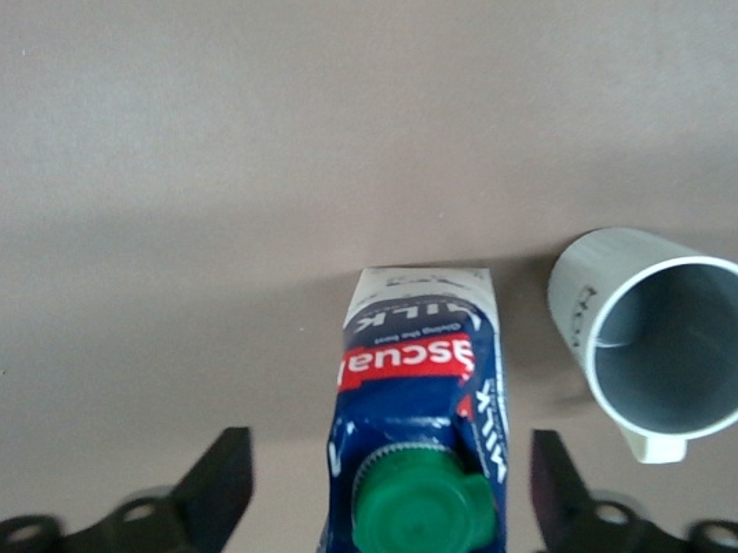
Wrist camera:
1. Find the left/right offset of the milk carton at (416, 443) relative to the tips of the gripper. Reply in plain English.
Best guess: 8 millimeters to the right.
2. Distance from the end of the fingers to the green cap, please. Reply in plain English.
About 39 millimeters straight-line.
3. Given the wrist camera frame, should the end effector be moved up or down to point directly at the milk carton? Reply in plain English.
Camera frame says up.
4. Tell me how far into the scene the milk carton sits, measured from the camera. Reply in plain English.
It's 134 millimeters away.
